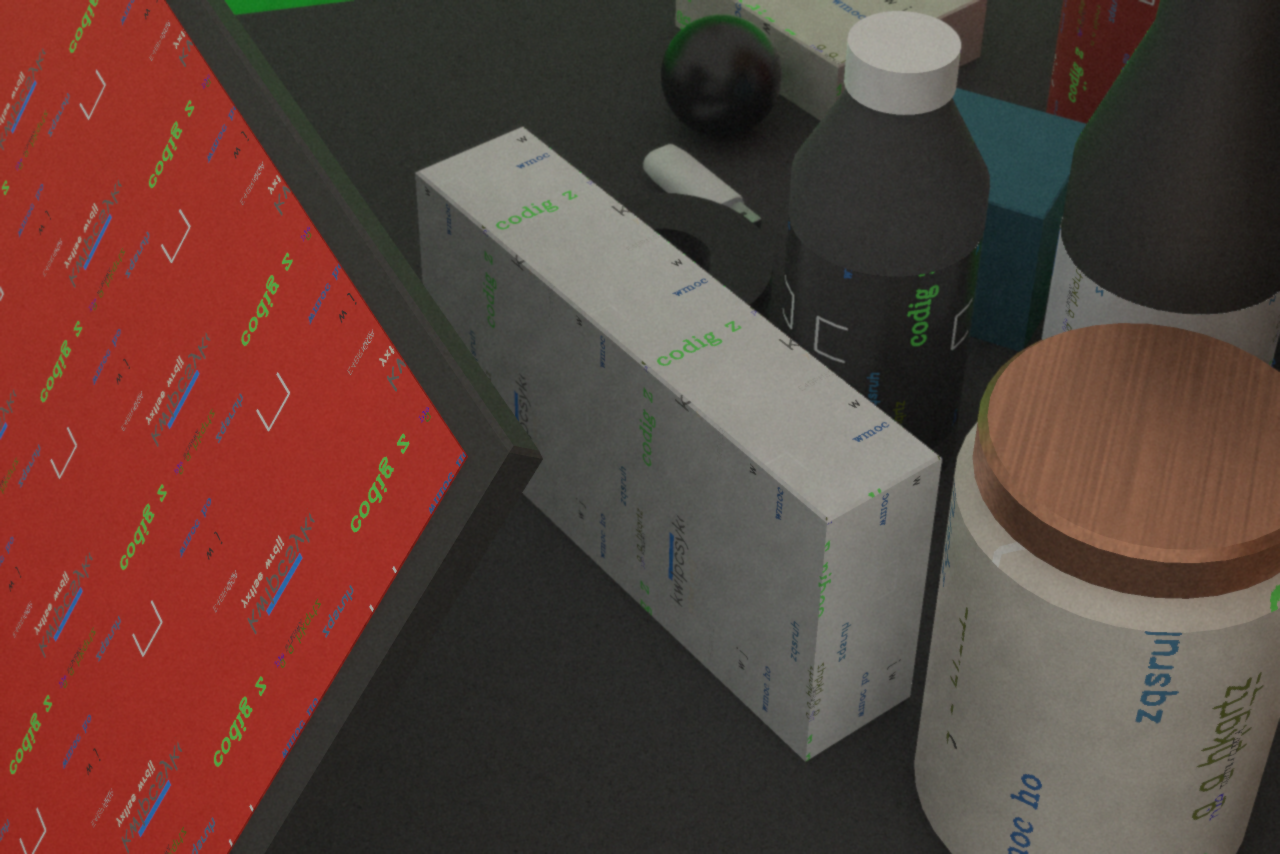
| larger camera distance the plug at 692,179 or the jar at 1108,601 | plug |
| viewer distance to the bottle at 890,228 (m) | 0.619 |
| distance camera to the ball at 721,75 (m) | 0.792 |
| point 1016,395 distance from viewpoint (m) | 0.526 |
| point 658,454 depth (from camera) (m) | 0.606 |
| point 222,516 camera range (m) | 0.483 |
